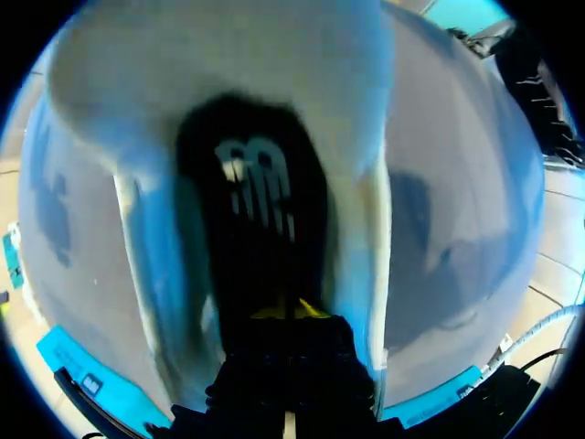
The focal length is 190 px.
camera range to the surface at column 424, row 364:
6.8 in
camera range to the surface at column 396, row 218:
5.1 in
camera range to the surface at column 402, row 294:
5.6 in
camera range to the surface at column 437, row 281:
5.6 in
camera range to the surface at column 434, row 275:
5.6 in
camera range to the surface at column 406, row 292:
5.6 in
